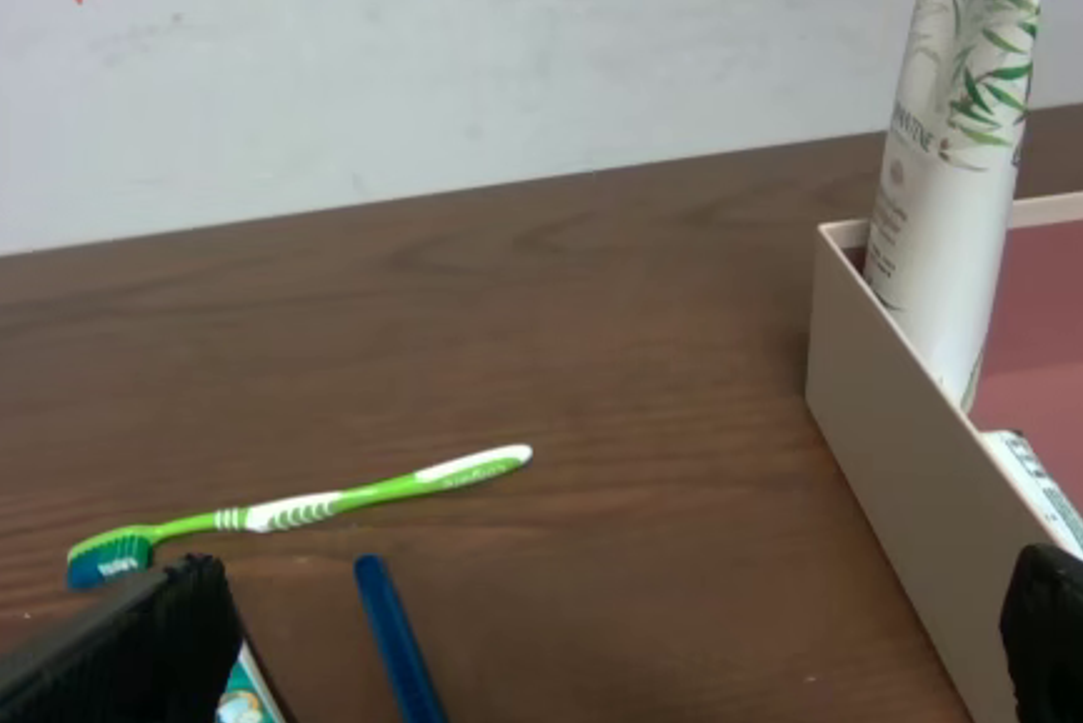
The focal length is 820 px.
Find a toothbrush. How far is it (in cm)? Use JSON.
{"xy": [111, 554], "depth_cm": 31.4}
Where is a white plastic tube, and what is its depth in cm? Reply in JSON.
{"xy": [946, 188], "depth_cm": 25.7}
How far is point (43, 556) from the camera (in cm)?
32.9
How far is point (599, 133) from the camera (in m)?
0.609
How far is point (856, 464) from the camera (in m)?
0.318
